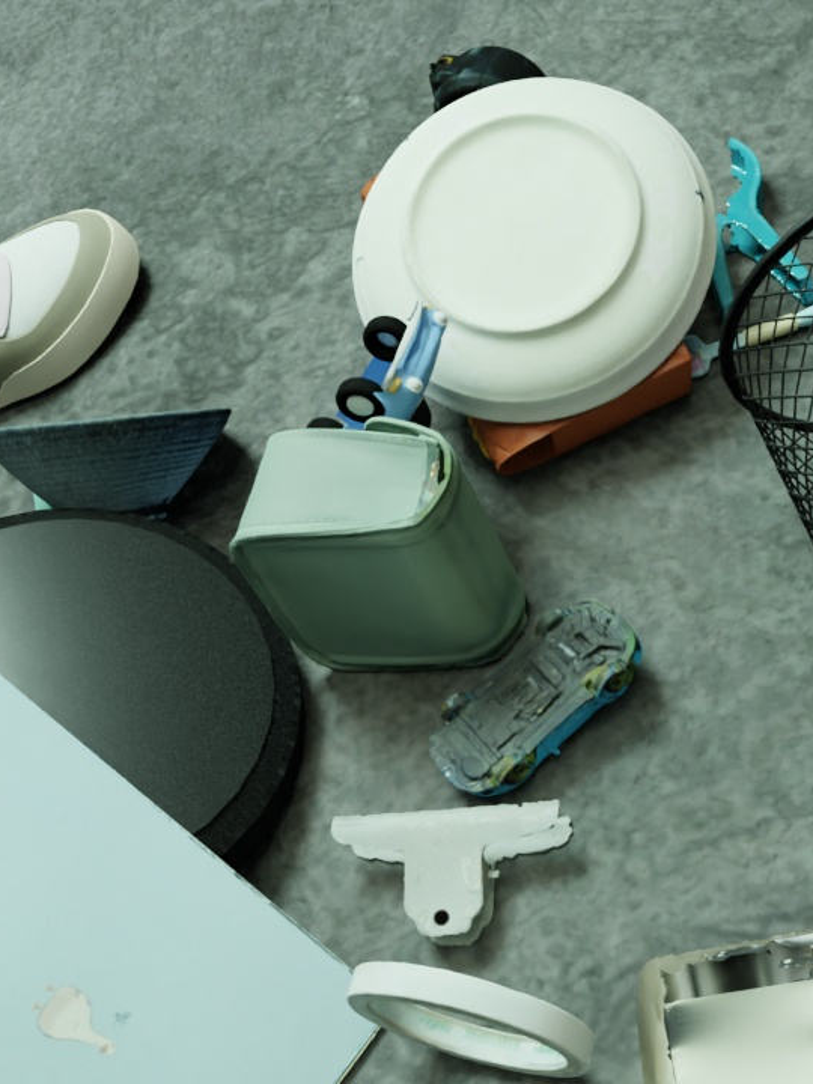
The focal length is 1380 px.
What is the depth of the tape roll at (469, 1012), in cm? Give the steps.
Opposite edges: (349, 985), (592, 1054)
Actual size: about 9.5 cm
Size in pixels = sqrt((592 - 349)^2 + (1054 - 985)^2) = 253 px
Distance = focal length * actual size / size in pixels = 1380 * 9.5 / 253 = 51.8 cm
